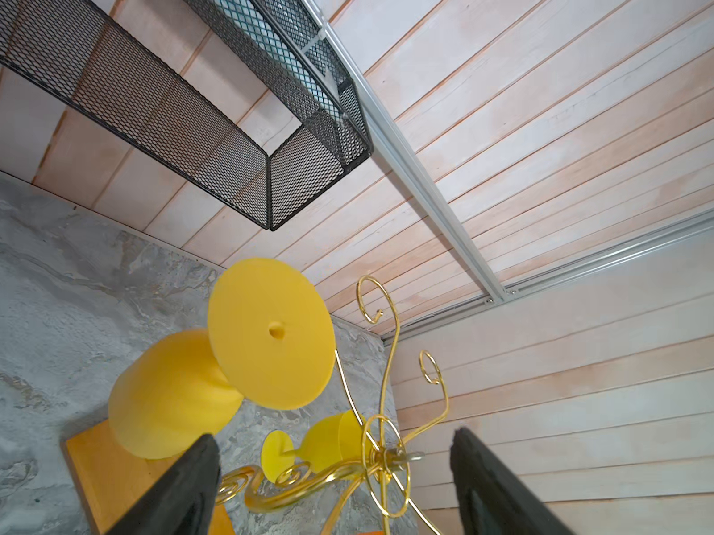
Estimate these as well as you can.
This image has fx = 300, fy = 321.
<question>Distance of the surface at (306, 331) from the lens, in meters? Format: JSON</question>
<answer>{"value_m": 0.162}</answer>
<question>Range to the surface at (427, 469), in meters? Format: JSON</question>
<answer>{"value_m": 0.824}</answer>
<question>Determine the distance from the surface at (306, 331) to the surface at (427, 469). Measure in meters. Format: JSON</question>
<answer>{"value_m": 0.848}</answer>
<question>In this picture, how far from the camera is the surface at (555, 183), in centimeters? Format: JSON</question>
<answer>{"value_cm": 56.6}</answer>
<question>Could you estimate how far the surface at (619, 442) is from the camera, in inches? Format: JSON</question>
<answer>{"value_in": 25.9}</answer>
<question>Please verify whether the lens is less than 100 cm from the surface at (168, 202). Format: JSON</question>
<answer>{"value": true}</answer>
